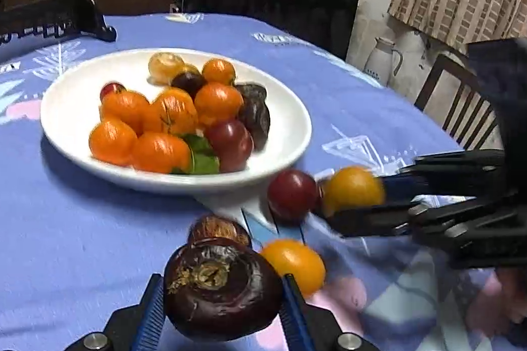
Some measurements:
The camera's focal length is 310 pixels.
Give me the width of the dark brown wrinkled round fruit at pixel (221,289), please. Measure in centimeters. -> Somewhere near 4.3 centimeters.
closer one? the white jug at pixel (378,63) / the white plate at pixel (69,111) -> The white plate sits closer.
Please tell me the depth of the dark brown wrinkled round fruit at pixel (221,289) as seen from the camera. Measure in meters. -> It's about 0.106 meters away.
